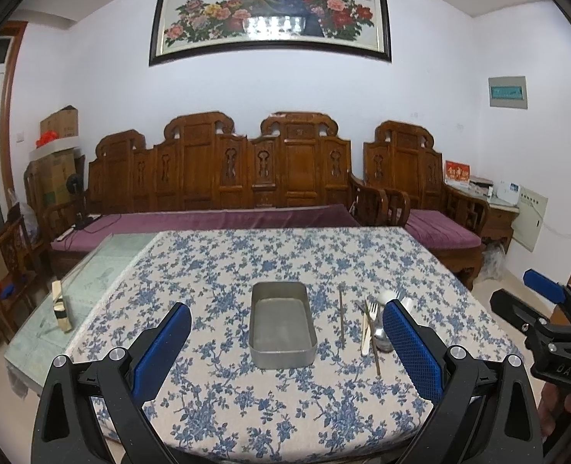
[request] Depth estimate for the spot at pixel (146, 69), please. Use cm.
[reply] about 126.5 cm
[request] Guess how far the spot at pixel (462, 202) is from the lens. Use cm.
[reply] about 132.5 cm
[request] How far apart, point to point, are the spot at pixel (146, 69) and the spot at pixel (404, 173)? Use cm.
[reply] about 213.5 cm
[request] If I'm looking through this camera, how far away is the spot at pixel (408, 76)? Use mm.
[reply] about 1352 mm
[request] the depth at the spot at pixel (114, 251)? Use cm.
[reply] about 76.8 cm
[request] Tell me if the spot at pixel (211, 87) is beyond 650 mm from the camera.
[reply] yes
